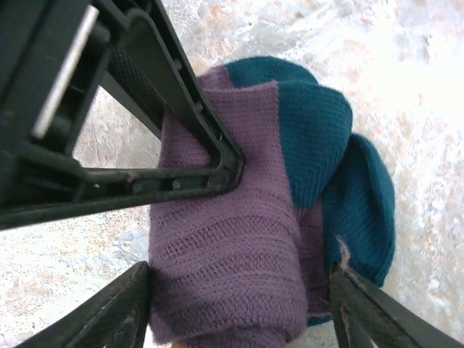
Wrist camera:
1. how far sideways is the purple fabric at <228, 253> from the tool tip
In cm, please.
The left/right displacement of the purple fabric at <228, 253> relative to the tool tip is 0.4 cm to the left.
